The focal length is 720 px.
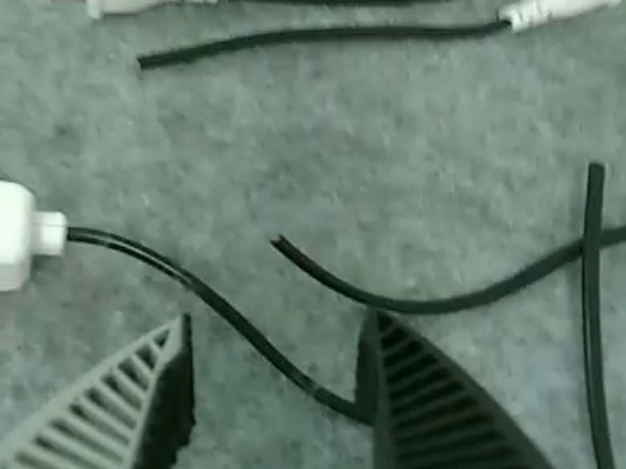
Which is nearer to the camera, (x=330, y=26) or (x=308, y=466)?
(x=308, y=466)

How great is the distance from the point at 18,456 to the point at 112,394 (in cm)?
1.6

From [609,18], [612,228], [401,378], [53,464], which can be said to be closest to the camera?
[53,464]

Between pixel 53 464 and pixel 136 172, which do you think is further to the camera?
pixel 136 172

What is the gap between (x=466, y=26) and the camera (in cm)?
24.9

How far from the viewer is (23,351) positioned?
17.2cm

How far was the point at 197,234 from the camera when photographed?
7.72 inches

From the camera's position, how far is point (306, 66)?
0.228 metres

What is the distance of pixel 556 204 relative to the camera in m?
0.233

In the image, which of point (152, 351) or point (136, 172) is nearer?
point (152, 351)

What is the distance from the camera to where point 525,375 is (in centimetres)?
20.7

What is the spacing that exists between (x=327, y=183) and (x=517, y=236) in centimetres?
6.1

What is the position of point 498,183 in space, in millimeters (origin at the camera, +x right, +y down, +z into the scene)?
(58, -16, 231)

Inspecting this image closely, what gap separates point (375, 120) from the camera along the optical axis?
8.93 inches

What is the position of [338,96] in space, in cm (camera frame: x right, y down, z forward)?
(0.8, -4.3, 22.7)

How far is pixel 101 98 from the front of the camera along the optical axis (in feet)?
0.668

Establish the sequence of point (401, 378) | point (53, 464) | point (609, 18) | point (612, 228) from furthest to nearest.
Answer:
point (609, 18) → point (612, 228) → point (401, 378) → point (53, 464)

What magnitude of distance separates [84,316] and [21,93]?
6.7 cm

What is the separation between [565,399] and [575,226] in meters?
0.055

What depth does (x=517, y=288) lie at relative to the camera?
0.215m

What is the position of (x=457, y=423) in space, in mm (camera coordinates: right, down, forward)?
(19, 25, 98)

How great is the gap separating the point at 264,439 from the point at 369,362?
0.242 feet
